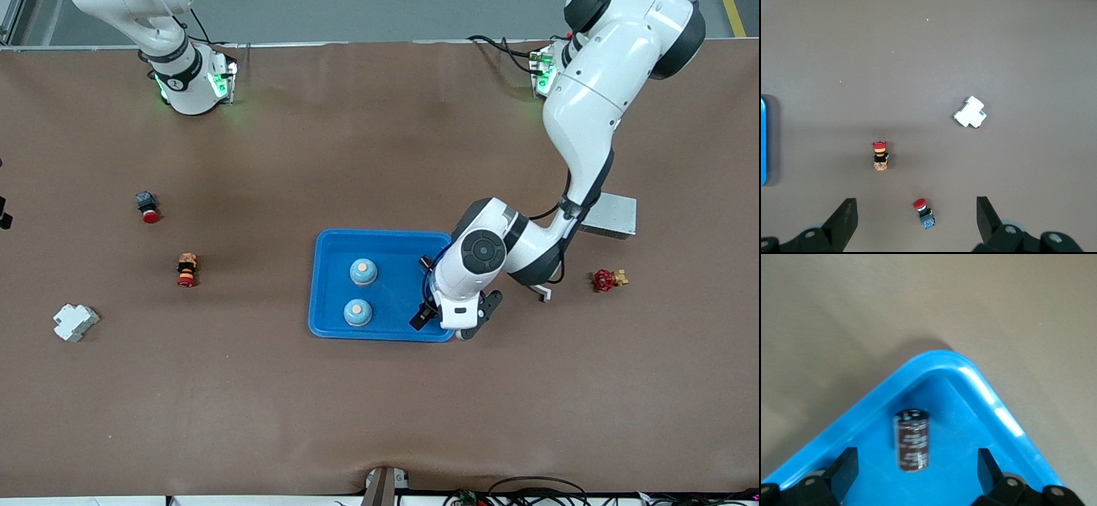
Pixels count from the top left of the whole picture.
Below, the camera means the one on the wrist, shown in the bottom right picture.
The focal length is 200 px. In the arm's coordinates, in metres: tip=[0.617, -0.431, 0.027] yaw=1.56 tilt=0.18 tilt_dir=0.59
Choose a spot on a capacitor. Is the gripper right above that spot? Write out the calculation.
Capacitor: pixel (912, 440)
Spot straight below the gripper: (917, 459)
Error right in the image ≈ -0.004 m
Error up in the image ≈ 0.020 m
Image right, in the arm's axes = (cos(yaw), sin(yaw)) = (cos(1.56), sin(1.56)) = (0.011, 1.000)
Image up, in the arm's axes = (-sin(yaw), cos(yaw)) = (-1.000, 0.011)
Move = error right * image right + error up * image up = -0.004 * (0.011, 1.000) + 0.020 * (-1.000, 0.011) = (-0.020, -0.004) m
Goal = tip + move = (0.617, -0.431) + (-0.020, -0.004) = (0.597, -0.435) m
Length of the move = sqrt((-0.020)^2 + (-0.004)^2) = 0.02040 m
Lined up (within 0.02 m)? 0.02040 >= 0.02, so no
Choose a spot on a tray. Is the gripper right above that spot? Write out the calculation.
Tray: pixel (940, 362)
Spot straight below the gripper: (917, 459)
Error right in the image ≈ 0.018 m
Error up in the image ≈ 0.078 m
Image right, in the arm's axes = (cos(yaw), sin(yaw)) = (cos(1.56), sin(1.56)) = (0.011, 1.000)
Image up, in the arm's axes = (-sin(yaw), cos(yaw)) = (-1.000, 0.011)
Move = error right * image right + error up * image up = 0.018 * (0.011, 1.000) + 0.078 * (-1.000, 0.011) = (-0.078, 0.019) m
Goal = tip + move = (0.617, -0.431) + (-0.078, 0.019) = (0.539, -0.412) m
Length of the move = sqrt((-0.078)^2 + 0.019^2) = 0.080 m
Lined up (within 0.02 m)? 0.080 >= 0.02, so no
